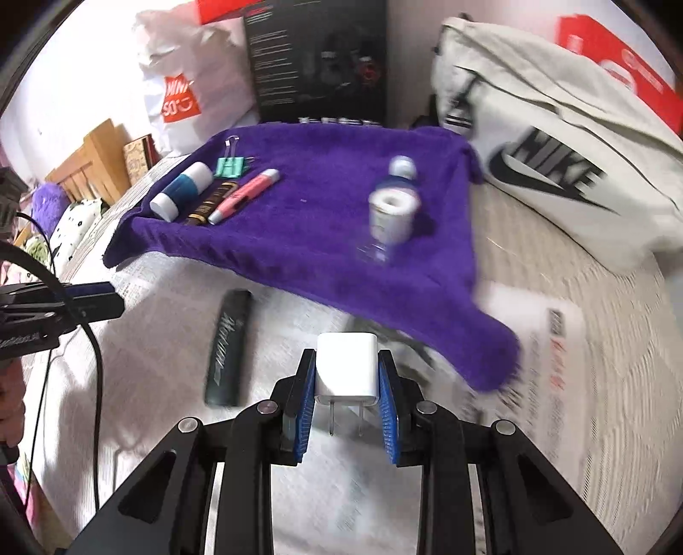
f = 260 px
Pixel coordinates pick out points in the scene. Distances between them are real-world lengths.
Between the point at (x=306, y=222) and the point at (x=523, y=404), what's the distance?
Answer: Straight line: 8.3 inches.
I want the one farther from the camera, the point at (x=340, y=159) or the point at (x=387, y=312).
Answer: Probably the point at (x=340, y=159).
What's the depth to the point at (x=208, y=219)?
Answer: The camera is 8.8 inches from the point at (x=208, y=219).
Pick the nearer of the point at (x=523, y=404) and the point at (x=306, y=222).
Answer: The point at (x=523, y=404) is in front.
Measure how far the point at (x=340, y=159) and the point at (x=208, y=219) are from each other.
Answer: Roughly 6.2 inches.
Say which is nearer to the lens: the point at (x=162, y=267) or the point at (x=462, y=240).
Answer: the point at (x=462, y=240)
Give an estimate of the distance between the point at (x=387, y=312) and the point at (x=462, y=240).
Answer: Roughly 2.6 inches.
